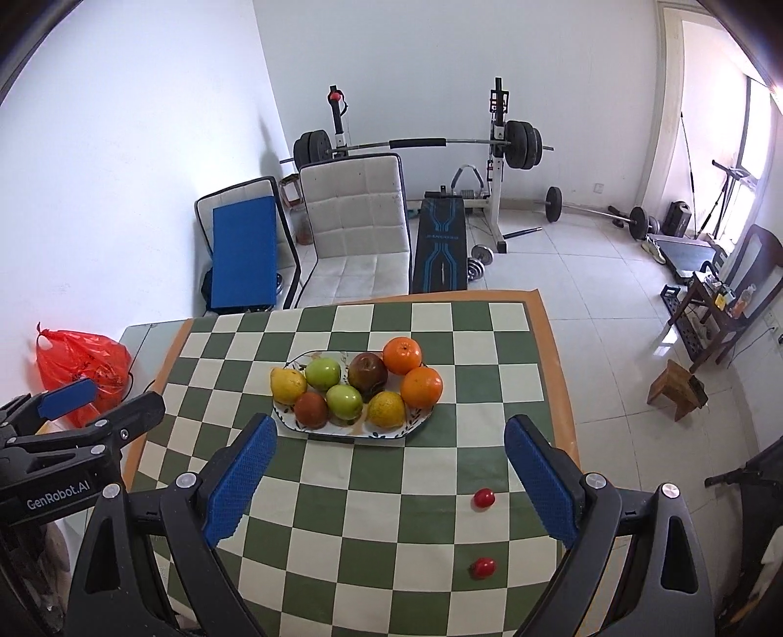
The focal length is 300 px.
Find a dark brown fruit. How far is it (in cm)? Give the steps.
Pixel: (311, 410)
Edges: (293, 410), (328, 410)
Apparent span = 328 − 293 = 35 px
Actual span ≈ 5.4 cm
Depth = focal length × actual span ÷ apparent span = 300 × 5.4 ÷ 35 = 46.3 cm
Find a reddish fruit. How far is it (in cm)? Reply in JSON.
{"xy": [485, 498], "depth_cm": 35.7}
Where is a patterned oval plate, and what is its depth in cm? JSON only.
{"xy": [338, 428], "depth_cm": 45.6}
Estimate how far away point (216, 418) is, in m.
0.50
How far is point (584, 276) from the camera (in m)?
1.63
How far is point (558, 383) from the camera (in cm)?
46.7
